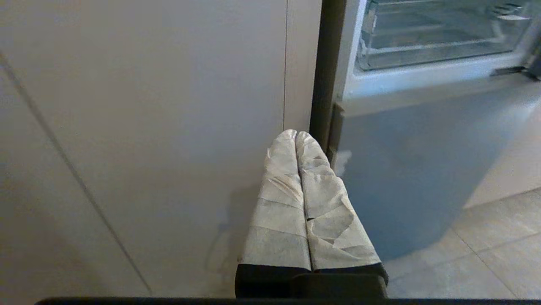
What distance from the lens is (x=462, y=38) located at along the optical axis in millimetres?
593

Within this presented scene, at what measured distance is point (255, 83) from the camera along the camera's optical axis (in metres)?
0.513

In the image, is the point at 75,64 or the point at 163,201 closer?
the point at 75,64

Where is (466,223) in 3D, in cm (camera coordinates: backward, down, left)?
(-125.4, 30.9, -92.8)

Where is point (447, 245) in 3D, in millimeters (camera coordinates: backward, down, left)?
(-1182, 391, -789)

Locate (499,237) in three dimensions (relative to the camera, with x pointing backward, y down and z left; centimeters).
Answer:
(-120.1, 35.8, -103.9)

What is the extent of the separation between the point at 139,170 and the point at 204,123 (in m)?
0.179

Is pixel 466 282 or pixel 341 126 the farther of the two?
pixel 466 282

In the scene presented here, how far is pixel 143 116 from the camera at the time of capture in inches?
19.96

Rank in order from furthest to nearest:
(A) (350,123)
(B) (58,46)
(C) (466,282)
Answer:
(C) (466,282), (A) (350,123), (B) (58,46)

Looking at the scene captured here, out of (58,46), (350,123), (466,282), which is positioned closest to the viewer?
(58,46)

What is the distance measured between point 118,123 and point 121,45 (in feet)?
0.478

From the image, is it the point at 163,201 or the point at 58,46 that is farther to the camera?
the point at 163,201

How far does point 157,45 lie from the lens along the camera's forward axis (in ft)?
1.419

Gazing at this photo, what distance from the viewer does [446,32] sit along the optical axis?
57.4 cm

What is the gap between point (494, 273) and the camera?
3.590 feet

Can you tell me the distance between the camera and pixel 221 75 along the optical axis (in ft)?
1.604

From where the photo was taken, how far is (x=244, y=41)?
1.503ft

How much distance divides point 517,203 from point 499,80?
1.018 m

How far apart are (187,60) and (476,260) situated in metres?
1.360

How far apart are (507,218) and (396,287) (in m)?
0.691

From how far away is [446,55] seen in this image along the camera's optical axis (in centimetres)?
60.6

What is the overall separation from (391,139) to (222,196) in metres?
0.429
